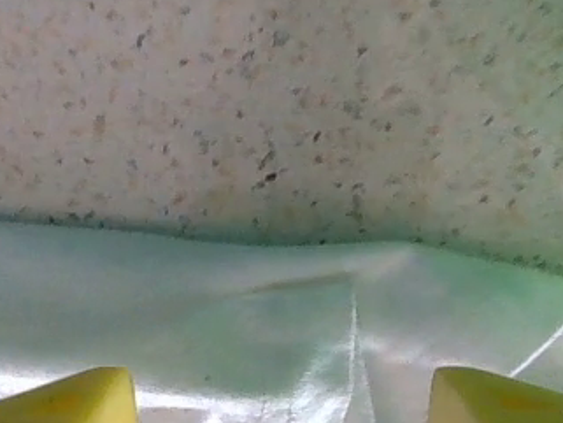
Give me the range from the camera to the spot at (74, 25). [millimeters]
162mm
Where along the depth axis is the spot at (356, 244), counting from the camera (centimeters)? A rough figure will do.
17cm
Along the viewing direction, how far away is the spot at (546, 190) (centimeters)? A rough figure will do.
17cm
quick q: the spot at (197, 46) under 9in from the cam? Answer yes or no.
yes
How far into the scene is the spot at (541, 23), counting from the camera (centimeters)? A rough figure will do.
16cm
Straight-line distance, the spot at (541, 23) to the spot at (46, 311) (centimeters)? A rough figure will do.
14cm
